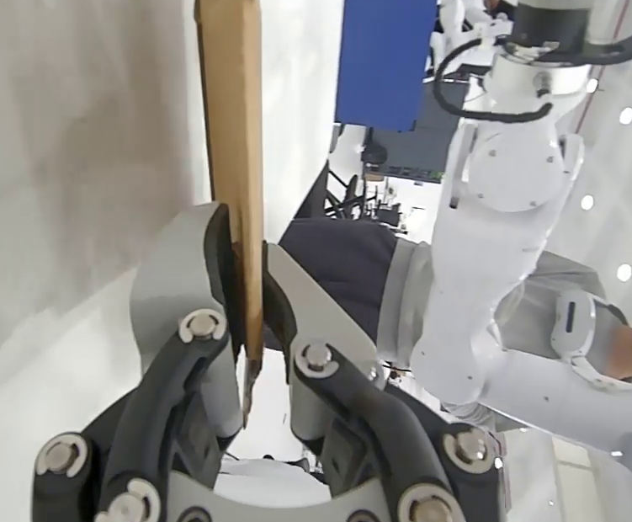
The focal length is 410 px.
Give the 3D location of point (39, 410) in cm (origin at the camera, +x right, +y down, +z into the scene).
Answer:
(-11.0, 6.0, 14.9)

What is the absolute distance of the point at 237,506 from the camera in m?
0.06

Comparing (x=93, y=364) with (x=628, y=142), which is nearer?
(x=93, y=364)

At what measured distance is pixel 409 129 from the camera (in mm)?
1315

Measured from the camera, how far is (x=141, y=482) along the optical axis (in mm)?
61

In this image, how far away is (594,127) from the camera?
19.715 feet

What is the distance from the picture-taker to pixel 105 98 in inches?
5.96

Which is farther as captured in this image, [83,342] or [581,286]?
[581,286]

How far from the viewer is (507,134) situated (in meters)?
0.35

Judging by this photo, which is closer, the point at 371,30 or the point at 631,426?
the point at 631,426

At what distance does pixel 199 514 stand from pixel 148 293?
5.3 centimetres

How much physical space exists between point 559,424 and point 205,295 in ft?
1.78

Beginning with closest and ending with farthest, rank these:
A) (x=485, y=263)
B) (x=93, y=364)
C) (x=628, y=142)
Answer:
(x=93, y=364)
(x=485, y=263)
(x=628, y=142)

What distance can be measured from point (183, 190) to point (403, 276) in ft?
2.61

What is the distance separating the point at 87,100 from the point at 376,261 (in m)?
0.91

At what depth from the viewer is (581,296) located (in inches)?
37.34

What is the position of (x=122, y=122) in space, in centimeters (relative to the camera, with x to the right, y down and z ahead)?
(-8.4, -6.0, 16.4)

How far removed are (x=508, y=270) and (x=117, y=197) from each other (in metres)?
0.40

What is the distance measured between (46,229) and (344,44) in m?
1.30

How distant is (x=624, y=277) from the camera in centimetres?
574.7

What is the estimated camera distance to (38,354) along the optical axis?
14.4 cm

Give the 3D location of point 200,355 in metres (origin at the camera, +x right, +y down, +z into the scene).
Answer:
(-0.025, 0.020, 0.085)

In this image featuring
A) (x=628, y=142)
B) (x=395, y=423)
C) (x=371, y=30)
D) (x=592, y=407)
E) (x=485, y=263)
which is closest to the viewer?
(x=395, y=423)
